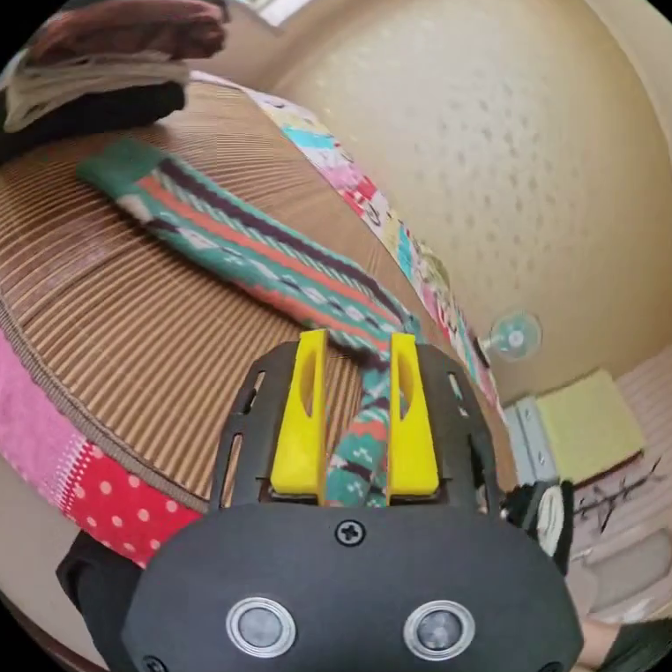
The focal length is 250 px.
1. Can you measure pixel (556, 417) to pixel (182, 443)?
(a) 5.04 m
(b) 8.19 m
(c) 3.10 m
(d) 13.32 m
(c)
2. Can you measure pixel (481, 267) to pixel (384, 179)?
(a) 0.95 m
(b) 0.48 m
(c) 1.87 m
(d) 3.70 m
(a)
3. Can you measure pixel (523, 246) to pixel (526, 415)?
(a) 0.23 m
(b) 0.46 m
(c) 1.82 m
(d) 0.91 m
(c)
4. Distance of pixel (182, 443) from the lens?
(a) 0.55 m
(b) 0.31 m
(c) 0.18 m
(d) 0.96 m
(c)
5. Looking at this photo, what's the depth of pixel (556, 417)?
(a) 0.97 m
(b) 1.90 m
(b)
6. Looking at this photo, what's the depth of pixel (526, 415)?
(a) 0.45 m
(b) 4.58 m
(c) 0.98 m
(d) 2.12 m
(d)
